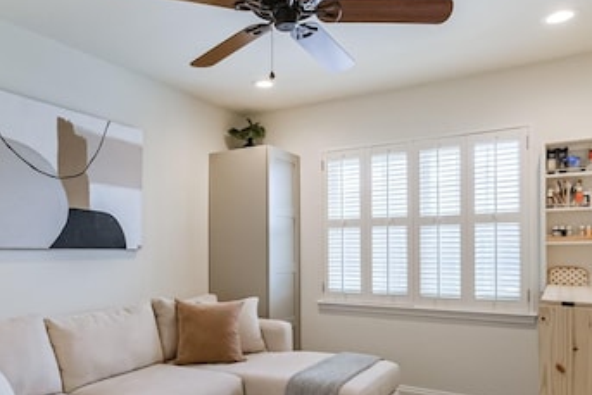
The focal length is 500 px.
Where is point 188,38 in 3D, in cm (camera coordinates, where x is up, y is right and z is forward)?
(102, -71, 332)

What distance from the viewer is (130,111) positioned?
3865 mm

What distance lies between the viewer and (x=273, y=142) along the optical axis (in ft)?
16.6

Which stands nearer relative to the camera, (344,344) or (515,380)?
(515,380)

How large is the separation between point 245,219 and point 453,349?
2023 millimetres

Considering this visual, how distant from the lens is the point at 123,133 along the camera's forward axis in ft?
12.2

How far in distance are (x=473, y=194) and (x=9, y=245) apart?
10.9 feet

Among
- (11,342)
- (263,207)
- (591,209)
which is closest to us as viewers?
(11,342)

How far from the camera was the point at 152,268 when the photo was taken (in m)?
3.96

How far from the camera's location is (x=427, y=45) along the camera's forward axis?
354cm

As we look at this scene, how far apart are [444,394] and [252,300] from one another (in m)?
1.73

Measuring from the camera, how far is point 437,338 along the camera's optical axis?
13.3ft

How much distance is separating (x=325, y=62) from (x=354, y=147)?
173 cm

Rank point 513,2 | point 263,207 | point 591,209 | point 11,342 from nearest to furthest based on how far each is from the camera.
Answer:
point 11,342 → point 513,2 → point 591,209 → point 263,207

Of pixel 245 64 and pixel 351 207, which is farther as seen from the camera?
pixel 351 207

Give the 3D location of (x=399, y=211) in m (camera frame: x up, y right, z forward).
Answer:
(-0.13, 0.87, 4.33)

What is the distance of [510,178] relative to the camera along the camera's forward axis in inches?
154

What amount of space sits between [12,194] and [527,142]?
3565 millimetres

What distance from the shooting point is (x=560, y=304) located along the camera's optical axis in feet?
8.75

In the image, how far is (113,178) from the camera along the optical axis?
359 centimetres

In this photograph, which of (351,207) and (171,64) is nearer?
(171,64)

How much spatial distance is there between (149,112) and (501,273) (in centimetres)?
303

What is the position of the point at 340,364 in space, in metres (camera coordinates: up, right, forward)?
(-1.08, 0.28, 3.13)
